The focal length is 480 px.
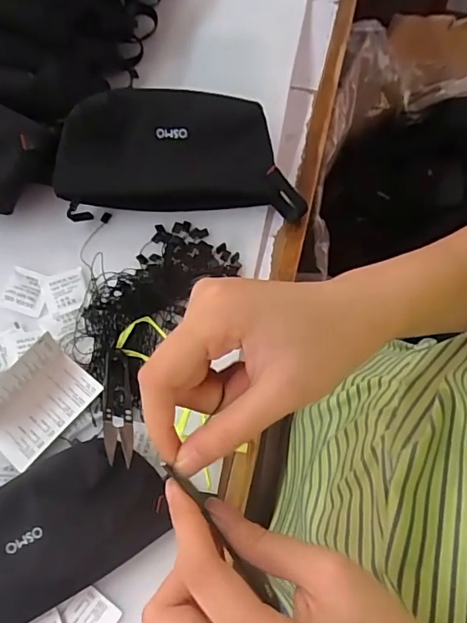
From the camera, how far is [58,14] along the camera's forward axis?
443 millimetres

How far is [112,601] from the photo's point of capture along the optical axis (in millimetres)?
309

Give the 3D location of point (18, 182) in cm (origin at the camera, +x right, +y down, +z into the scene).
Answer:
(-18.7, -11.0, 41.8)

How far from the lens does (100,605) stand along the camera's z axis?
0.307 meters

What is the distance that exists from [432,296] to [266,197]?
229mm

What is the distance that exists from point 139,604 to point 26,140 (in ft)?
1.204

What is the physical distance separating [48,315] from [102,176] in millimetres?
126

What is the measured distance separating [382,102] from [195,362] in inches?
36.74

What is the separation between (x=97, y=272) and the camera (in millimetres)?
415

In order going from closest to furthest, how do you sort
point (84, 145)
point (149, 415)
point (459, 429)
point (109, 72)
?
1. point (149, 415)
2. point (459, 429)
3. point (84, 145)
4. point (109, 72)

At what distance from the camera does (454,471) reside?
288mm

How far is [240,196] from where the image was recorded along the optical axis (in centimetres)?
45.1

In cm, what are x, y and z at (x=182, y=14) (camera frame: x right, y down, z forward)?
(-6.0, -32.0, 57.4)

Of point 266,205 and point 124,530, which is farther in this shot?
point 266,205

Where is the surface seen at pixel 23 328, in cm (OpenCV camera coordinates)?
(-18.0, 1.5, 39.7)

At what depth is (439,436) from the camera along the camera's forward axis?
294 mm

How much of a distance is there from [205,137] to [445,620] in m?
0.386

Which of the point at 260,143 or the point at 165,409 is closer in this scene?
the point at 165,409

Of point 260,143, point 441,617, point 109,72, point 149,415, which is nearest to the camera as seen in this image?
point 149,415

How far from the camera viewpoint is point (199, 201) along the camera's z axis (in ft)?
1.481

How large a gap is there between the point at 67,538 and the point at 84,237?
0.261 metres

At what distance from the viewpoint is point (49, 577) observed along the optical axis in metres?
0.291

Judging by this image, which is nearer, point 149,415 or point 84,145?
point 149,415
